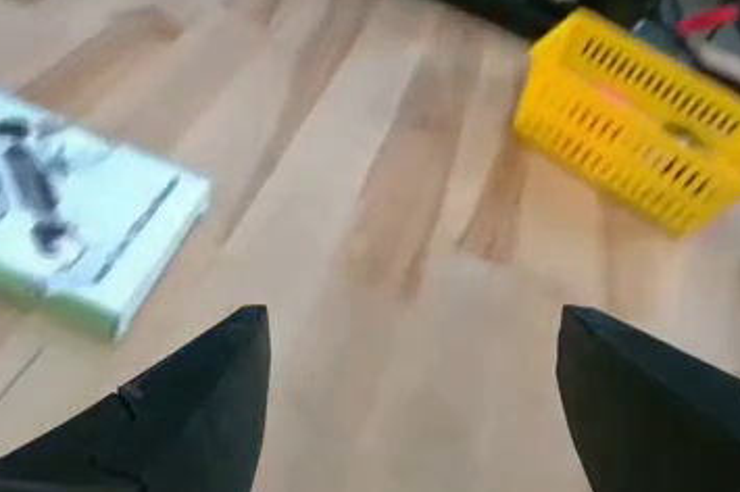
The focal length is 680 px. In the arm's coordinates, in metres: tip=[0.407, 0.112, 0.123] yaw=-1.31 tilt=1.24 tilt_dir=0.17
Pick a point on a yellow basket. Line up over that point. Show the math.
Yellow basket: at (624, 113)
Going straight down, the gripper lands: below the image
Offset right in the image ≈ 0.163 m
Offset up in the image ≈ 0.265 m
Image right, in the arm's axes = (cos(yaw), sin(yaw)) = (cos(-1.31), sin(-1.31)) = (0.258, -0.966)
Image up, in the arm's axes = (-sin(yaw), cos(yaw)) = (0.966, 0.258)
Move = offset right × image right + offset up × image up = 0.163 × (0.258, -0.966) + 0.265 × (0.966, 0.258) = (0.298, -0.089) m
Goal = tip + move = (0.407, 0.112) + (0.298, -0.089) = (0.705, 0.023) m
Distance to move = √(0.298² + (-0.089)²) = 0.311 m
Already lined up (within 0.02 m)? 0.311 ≥ 0.02, so no
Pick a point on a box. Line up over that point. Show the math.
Box: at (36, 207)
Going straight down, the gripper lands: below the image
Offset right in the image ≈ -0.108 m
Offset up in the image ≈ 0.123 m
Image right, in the arm's axes = (cos(yaw), sin(yaw)) = (cos(-1.31), sin(-1.31)) = (0.258, -0.966)
Image up, in the arm's axes = (-sin(yaw), cos(yaw)) = (0.966, 0.258)
Move = offset right × image right + offset up × image up = -0.108 × (0.258, -0.966) + 0.123 × (0.966, 0.258) = (0.091, 0.136) m
Goal = tip + move = (0.407, 0.112) + (0.091, 0.136) = (0.498, 0.248) m
Distance to move = √(0.091² + 0.136²) = 0.164 m
Already lined up (within 0.02 m)? 0.164 ≥ 0.02, so no
